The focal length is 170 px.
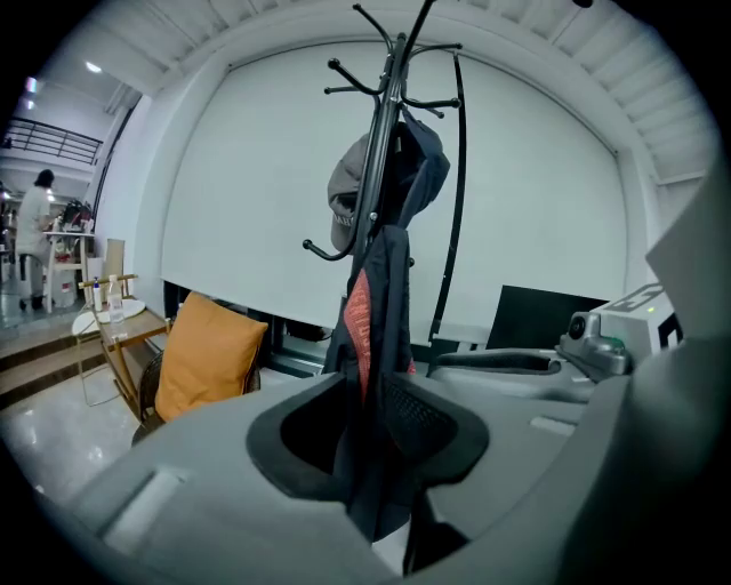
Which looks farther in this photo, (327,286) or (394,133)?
(327,286)

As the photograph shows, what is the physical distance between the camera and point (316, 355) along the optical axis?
1003 millimetres

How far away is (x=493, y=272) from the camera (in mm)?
617

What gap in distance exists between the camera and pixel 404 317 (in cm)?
14.0

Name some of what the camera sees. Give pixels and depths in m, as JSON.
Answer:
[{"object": "grey cap", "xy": [346, 195], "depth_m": 0.299}]

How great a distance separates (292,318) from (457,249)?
73.1 centimetres

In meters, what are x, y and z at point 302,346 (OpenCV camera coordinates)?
(-0.430, 0.393, 1.098)

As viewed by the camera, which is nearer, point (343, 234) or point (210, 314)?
point (343, 234)

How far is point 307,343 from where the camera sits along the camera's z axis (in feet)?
3.857

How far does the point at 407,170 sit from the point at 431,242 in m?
0.413

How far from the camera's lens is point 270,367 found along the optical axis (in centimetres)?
84.0

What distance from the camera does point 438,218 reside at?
2.026ft

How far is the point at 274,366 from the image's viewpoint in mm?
837

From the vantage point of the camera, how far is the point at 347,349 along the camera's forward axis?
0.128m

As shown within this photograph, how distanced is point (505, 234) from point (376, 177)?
0.674m

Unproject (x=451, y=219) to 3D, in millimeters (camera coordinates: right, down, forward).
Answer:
(340, -274, 612)

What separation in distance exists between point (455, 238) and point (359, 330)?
650 millimetres

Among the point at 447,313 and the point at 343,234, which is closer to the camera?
the point at 343,234
